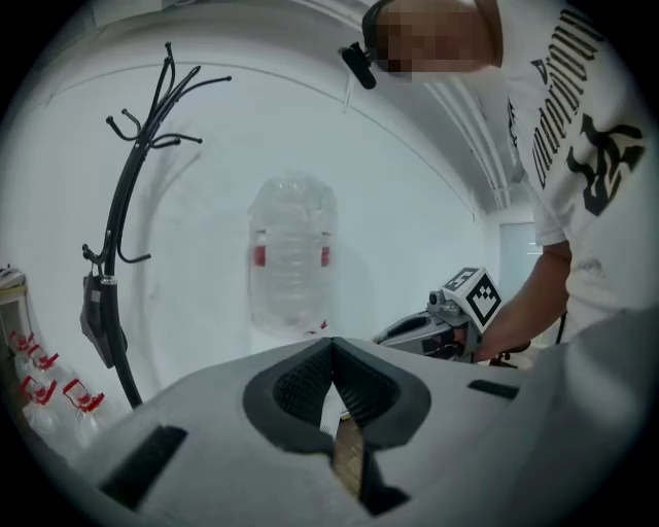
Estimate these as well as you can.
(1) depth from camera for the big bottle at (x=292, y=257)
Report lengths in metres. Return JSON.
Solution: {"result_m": 0.419}
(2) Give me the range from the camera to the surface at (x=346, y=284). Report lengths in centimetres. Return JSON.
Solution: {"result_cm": 81.3}
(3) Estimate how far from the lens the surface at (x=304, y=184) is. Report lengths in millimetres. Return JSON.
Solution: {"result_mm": 404}
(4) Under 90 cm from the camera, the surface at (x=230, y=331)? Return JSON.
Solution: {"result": true}
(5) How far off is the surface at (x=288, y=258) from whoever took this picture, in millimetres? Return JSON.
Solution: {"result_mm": 416}
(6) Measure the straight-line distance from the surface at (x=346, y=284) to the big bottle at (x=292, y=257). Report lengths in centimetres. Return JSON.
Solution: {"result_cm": 45.3}
